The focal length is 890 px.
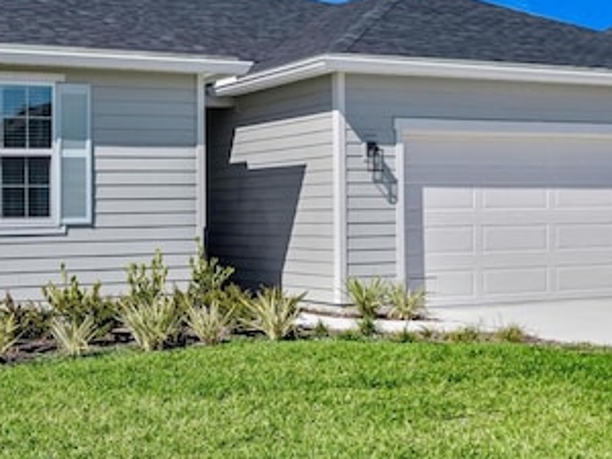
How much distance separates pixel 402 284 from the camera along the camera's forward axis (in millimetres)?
10745

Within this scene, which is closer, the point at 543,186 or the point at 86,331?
the point at 86,331

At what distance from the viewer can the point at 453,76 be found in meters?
10.9

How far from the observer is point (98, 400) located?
20.1ft

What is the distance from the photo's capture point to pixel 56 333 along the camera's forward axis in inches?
323

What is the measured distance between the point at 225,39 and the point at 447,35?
3113 mm

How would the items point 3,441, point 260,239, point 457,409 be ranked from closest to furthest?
1. point 3,441
2. point 457,409
3. point 260,239

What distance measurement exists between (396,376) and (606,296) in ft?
20.6

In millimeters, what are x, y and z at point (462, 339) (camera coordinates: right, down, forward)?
(1449, 1029, 8725)

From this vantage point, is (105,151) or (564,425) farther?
(105,151)

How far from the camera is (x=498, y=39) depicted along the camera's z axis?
39.0 ft

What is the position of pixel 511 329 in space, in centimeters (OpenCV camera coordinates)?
(193, 94, 887)

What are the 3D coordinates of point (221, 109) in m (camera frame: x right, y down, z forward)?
(-1.22, -1.73, 12.72)

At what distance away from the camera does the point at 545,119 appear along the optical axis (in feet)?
38.5

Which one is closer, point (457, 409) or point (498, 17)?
point (457, 409)

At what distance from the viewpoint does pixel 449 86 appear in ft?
36.5

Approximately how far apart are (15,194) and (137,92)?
1.82m

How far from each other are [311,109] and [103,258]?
3.06m

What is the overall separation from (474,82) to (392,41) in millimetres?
1184

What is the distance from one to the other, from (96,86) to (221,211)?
3.61 metres

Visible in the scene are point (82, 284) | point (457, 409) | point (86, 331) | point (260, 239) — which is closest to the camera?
point (457, 409)

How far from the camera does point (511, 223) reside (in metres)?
11.7

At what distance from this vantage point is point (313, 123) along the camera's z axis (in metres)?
10.7
